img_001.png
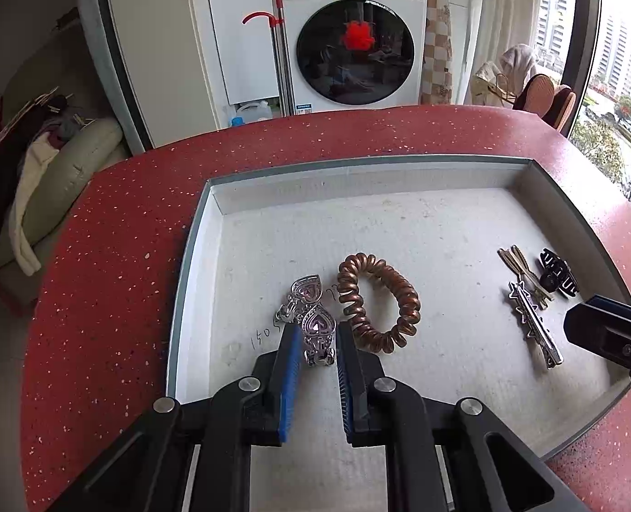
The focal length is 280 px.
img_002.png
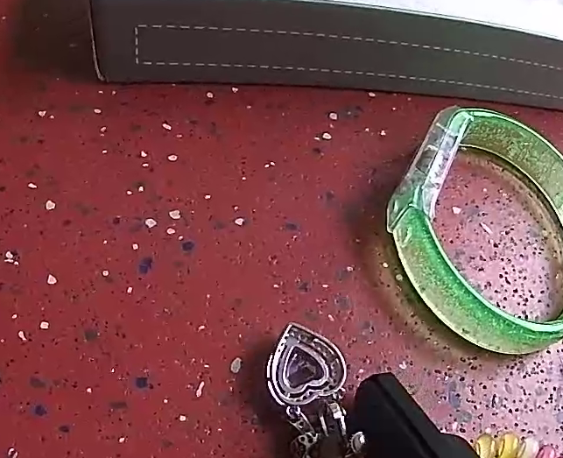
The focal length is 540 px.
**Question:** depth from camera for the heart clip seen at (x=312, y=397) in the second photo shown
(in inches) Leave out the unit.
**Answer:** 4.6

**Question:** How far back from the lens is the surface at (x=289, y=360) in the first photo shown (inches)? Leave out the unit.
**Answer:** 3.6

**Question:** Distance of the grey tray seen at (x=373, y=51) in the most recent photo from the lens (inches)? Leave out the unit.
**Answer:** 6.2

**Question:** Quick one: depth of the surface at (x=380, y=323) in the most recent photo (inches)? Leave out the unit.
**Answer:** 5.3

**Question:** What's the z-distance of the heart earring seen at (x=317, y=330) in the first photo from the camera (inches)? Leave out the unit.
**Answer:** 5.6

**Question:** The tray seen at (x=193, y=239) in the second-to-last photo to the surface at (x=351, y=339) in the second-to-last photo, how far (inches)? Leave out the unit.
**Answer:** 4.3

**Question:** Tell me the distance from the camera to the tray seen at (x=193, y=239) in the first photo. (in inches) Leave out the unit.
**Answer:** 6.2

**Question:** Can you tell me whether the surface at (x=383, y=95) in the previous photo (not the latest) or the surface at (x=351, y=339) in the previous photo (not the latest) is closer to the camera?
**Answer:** surface at (x=351, y=339) in the previous photo (not the latest)

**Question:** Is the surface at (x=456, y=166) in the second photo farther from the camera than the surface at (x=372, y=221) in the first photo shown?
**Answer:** no

